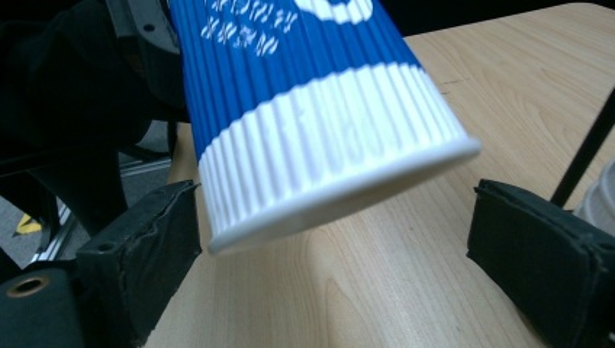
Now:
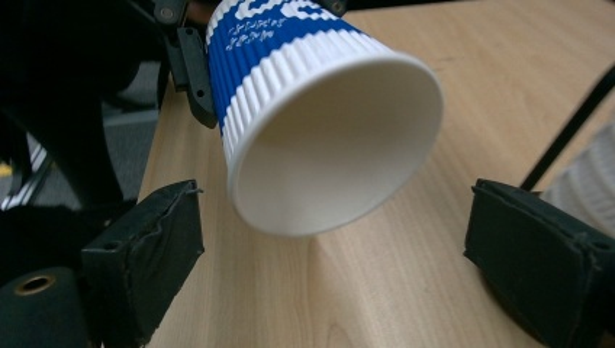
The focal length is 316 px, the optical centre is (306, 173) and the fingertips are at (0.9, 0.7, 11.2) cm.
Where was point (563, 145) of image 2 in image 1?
[591, 158]
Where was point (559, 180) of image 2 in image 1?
[590, 197]
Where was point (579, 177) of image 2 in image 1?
[611, 193]
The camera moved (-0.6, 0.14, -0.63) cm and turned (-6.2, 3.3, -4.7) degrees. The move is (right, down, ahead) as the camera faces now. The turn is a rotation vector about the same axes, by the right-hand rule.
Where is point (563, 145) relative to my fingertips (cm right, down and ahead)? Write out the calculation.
Match in image 1: (591, 158)
Lens distortion: small
Without the rotation = (591, 158) rotated by (6.2, -3.3, 4.7) degrees = (563, 147)
Parallax in y = 147 - 145 = 2 px, too small to triangulate
Depth ≈ 14.8 cm
Right of the camera = (x - centre x) × depth / focal length = (563 - 306) × 14.8 / 316 = 12.0 cm
Down from the camera = (y - centre y) × depth / focal length = (145 - 173) × 14.8 / 316 = -1.3 cm
From the fingertips = (right, down, depth) - fingertips = (12.0, -1.3, 14.8) - (0.9, 0.7, 11.2) = (11.1, -2.0, 3.6) cm
Is that point where the fingertips would close? no
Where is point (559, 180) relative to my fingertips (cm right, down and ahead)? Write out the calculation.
Match in image 1: (590, 197)
Lens distortion: small
Without the rotation = (590, 197) rotated by (6.2, -3.3, 4.7) degrees = (556, 184)
Parallax in y = 184 - 180 = 4 px, too small to triangulate
Depth ≈ 15.8 cm
Right of the camera = (x - centre x) × depth / focal length = (559 - 306) × 15.8 / 316 = 12.7 cm
Down from the camera = (y - centre y) × depth / focal length = (180 - 173) × 15.8 / 316 = 0.4 cm
From the fingertips = (right, down, depth) - fingertips = (12.7, 0.4, 15.8) - (0.9, 0.7, 11.2) = (11.8, -0.3, 4.6) cm
Is that point where the fingertips would close? no
